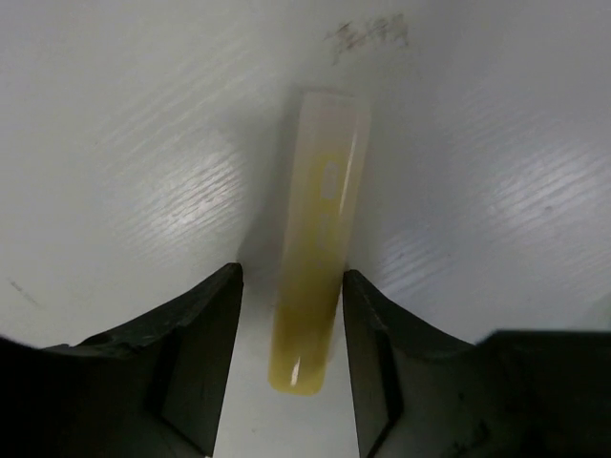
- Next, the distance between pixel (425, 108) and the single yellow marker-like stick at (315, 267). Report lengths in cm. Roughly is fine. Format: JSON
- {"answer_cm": 7}
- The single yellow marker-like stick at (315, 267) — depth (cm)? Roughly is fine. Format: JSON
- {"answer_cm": 14}
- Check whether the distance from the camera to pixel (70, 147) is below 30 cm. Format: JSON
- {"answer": true}
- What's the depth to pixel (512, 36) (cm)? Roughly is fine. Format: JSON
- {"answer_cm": 12}
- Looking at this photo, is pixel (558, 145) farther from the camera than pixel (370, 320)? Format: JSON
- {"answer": true}
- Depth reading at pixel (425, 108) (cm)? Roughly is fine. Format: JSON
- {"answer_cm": 13}
